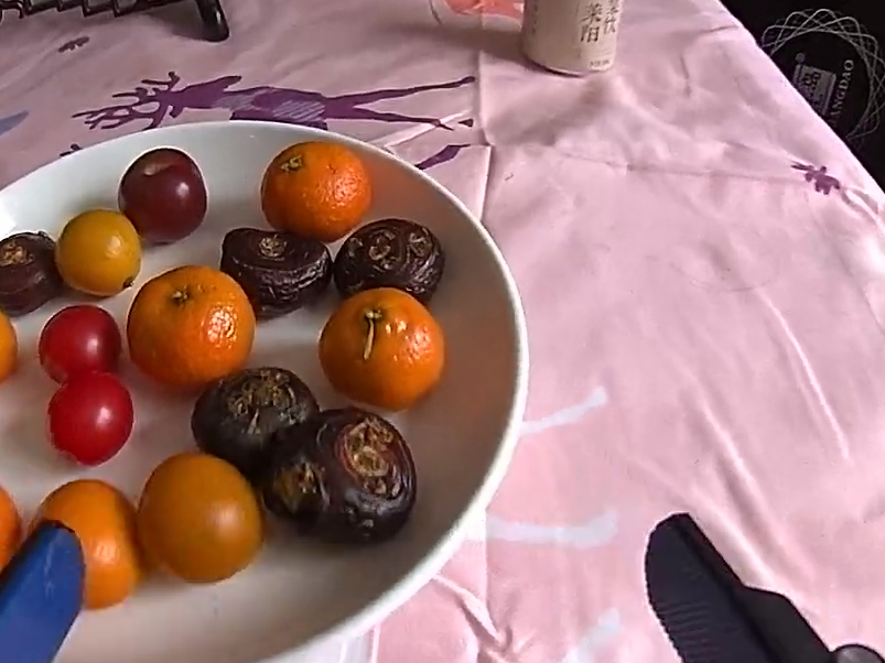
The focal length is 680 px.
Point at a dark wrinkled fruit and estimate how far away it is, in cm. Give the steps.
Position in the image: (338, 475)
Opposite edges: (271, 451), (414, 499)
Size in pixels = √((414 - 271)² + (499 - 451)²) = 151 px
Physical size ≈ 4.3 cm
Distance = focal length · physical size / size in pixels = 680 · 4.3 / 151 = 19.4 cm
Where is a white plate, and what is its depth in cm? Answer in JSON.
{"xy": [173, 639], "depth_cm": 17.6}
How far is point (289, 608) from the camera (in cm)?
18.1
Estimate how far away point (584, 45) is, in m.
0.385
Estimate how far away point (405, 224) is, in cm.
25.8
